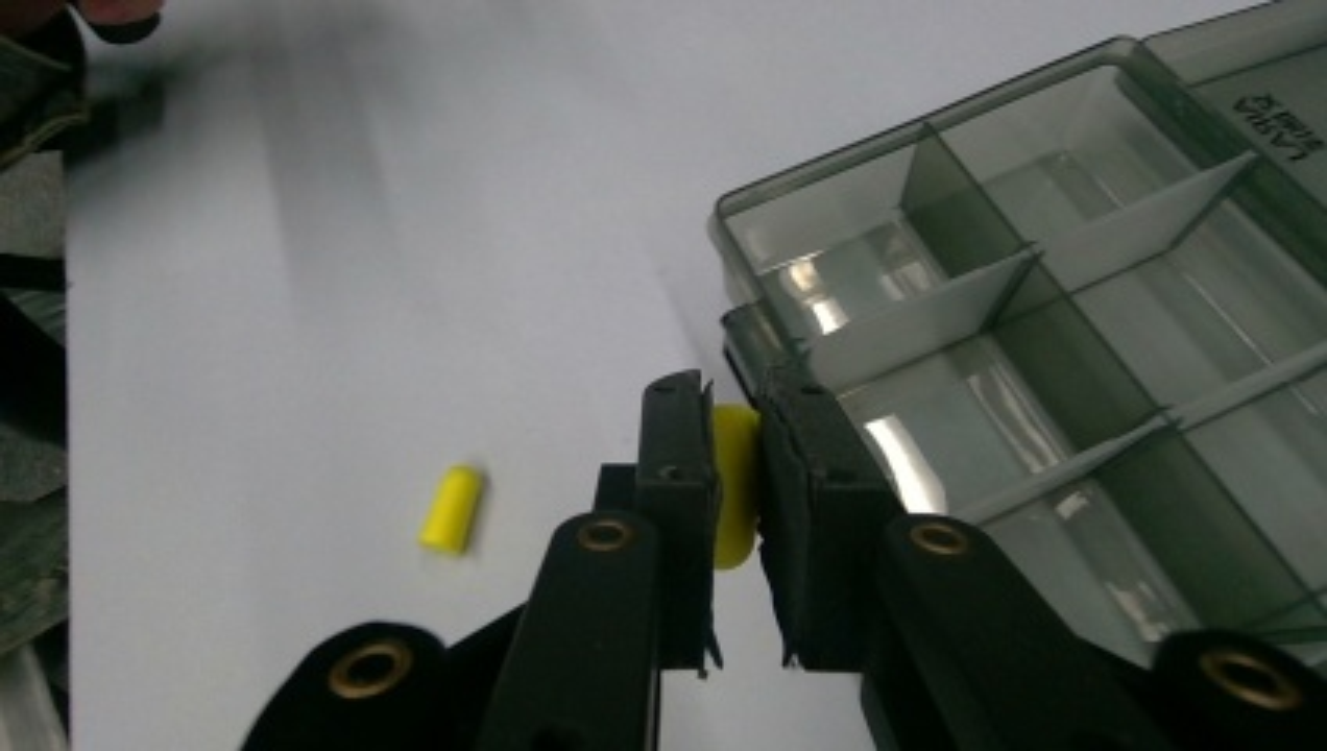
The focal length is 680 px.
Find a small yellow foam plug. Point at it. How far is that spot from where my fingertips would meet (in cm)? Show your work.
Where the fingertips would meet: at (716, 415), depth ≈ 11.2 cm
Small yellow foam plug: at (445, 536), depth ≈ 18.6 cm
Forward = object depth - fingertip depth = 18.6 - 11.2 = 7.4 cm
Right of the fingertips ≈ -6.8 cm
Down from the fingertips ≈ 3.8 cm
Distance = sqrt(forward^2 + right^2 + down^2) = sqrt(7.4^2 + (-6.8)^2 + 3.8^2) = 10.7 cm
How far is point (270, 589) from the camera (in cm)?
19.7
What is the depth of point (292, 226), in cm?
25.5
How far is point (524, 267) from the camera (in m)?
0.233
